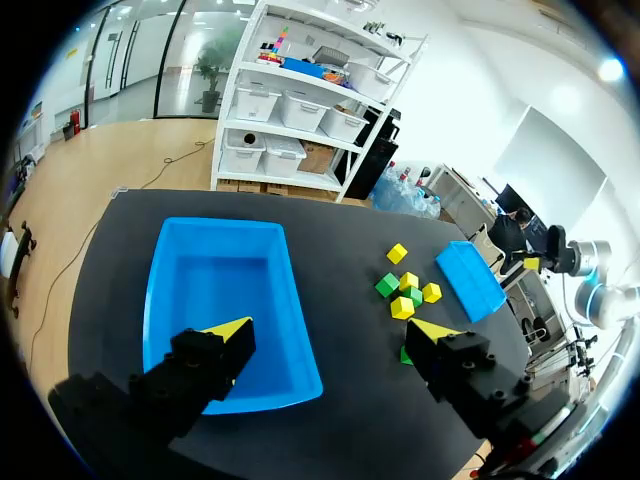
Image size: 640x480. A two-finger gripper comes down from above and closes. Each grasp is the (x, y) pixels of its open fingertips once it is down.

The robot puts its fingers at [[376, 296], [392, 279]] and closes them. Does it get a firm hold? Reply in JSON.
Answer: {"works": true}

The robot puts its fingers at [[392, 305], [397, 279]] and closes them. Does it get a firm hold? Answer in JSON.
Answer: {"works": false, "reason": "slips"}

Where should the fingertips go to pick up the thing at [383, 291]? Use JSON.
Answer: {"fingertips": [[376, 277], [394, 296]]}

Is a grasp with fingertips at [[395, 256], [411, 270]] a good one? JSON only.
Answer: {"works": false, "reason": "finger_hits_object"}

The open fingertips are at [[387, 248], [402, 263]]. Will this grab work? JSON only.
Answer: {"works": true}

